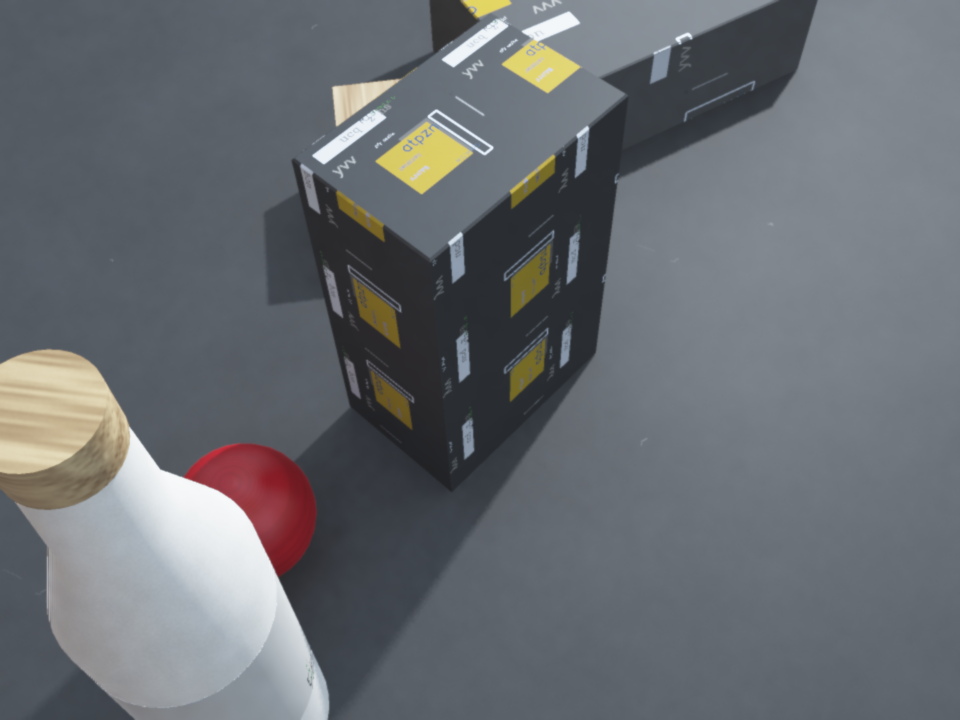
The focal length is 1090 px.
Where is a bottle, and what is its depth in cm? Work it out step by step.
Pixel: (147, 561)
Endpoints: (46, 597), (237, 507)
Span in pixels = √((237 - 46)² + (597 - 507)²) = 211 px
Actual span ≈ 5.4 cm
Depth = focal length · actual span / span in pixels = 1090 · 5.4 / 211 = 27.9 cm
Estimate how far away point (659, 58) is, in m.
0.534
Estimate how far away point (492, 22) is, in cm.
39.2
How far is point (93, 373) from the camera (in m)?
0.231
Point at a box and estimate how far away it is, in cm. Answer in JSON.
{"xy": [466, 241], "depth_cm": 34.4}
